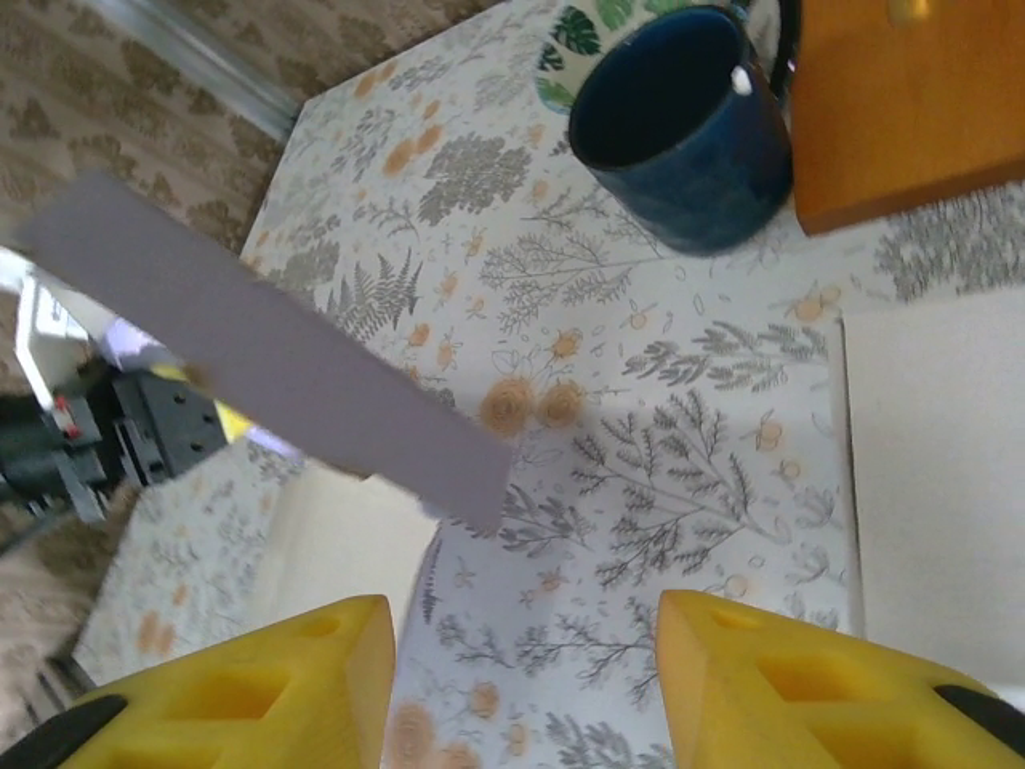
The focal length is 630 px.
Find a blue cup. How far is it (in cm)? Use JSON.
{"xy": [702, 132], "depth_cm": 25.4}
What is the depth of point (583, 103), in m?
0.312
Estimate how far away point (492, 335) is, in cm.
41.9
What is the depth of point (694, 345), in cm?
32.0
